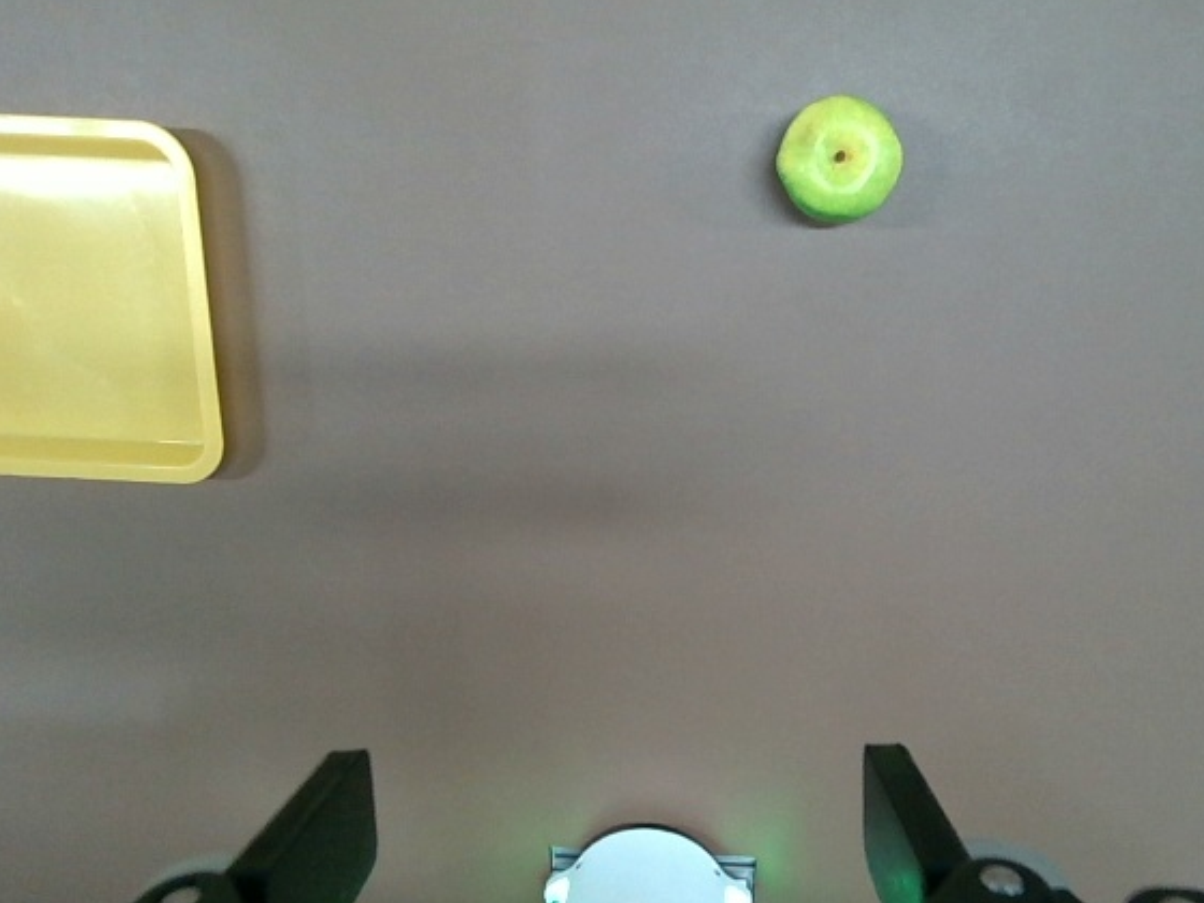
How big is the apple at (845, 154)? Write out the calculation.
Actual span ≈ 7.4 cm
Edges: (789, 192), (889, 125)
Span in the image = √((889 - 789)² + (192 - 125)²) = 120 px
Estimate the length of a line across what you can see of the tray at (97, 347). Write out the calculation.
Actual span ≈ 26.6 cm
Edges: (102, 121), (102, 478)
Span in the image = 478 - 121 = 357 px
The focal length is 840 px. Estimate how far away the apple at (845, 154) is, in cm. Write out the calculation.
Depth = focal length · actual span / span in the image = 840 · 7.4 / 120 = 51.8 cm
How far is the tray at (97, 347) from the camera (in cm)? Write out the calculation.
Depth = focal length · actual span / span in the image = 840 · 26.6 / 357 = 62.6 cm
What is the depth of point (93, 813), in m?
0.773
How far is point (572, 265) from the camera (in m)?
0.613
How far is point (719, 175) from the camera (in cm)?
59.0
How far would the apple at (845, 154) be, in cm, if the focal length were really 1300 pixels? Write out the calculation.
Depth = focal length · actual span / span in the image = 1300 · 7.4 / 120 = 80.2 cm
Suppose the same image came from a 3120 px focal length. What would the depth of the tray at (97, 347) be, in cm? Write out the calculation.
Depth = focal length · actual span / span in the image = 3120 · 26.6 / 357 = 232.5 cm
